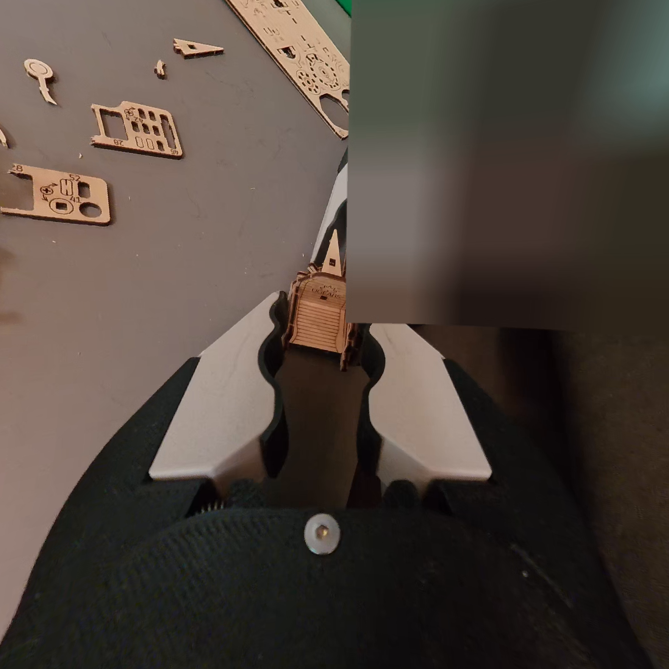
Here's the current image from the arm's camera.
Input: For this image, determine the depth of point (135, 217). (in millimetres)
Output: 134 millimetres.
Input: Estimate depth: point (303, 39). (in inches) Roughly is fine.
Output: 10 inches.
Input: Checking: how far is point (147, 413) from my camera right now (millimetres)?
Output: 75 millimetres.
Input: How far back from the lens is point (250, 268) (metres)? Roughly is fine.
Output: 0.16 metres.
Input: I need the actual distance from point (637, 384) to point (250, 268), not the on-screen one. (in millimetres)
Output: 209 millimetres.
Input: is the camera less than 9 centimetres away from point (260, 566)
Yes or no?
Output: Yes.
